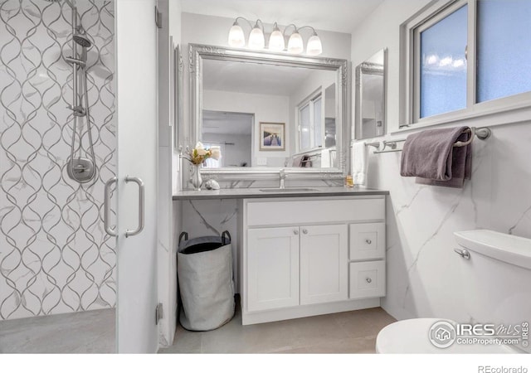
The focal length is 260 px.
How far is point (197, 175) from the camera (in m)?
1.860
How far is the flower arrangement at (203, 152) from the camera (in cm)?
184.3
